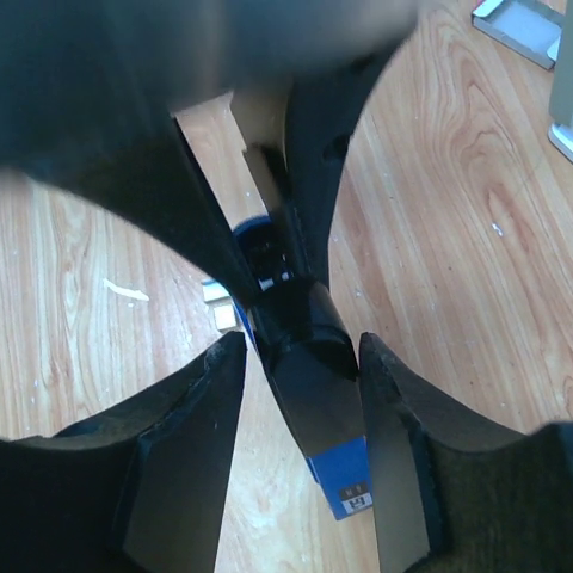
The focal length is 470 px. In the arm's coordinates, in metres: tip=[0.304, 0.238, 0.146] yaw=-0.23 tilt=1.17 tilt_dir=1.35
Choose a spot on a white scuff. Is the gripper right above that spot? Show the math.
White scuff: at (137, 295)
Going straight down, the gripper lands at: (301, 344)
Error right in the image ≈ -0.117 m
Error up in the image ≈ 0.056 m
Image right, in the arm's axes = (cos(yaw), sin(yaw)) = (cos(-0.23), sin(-0.23)) = (0.974, -0.228)
Image up, in the arm's axes = (-sin(yaw), cos(yaw)) = (0.228, 0.974)
Move = error right · image right + error up · image up = -0.117 · (0.974, -0.228) + 0.056 · (0.228, 0.974) = (-0.101, 0.081) m
Target = tip + move = (0.304, 0.238) + (-0.101, 0.081) = (0.203, 0.319) m
Distance to move = √((-0.101)² + 0.081²) = 0.129 m
Lined up (within 0.02 m)? 0.129 ≥ 0.02, so no
